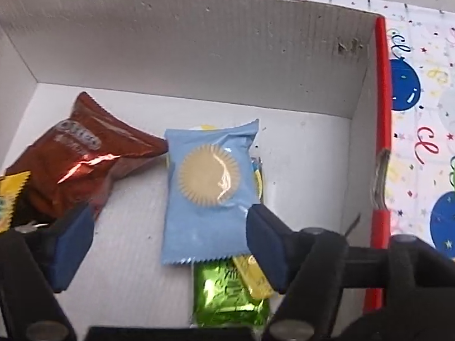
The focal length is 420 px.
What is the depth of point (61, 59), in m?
0.330
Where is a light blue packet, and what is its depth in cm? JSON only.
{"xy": [212, 190], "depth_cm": 23.4}
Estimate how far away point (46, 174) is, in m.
0.260
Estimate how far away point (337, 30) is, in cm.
22.9
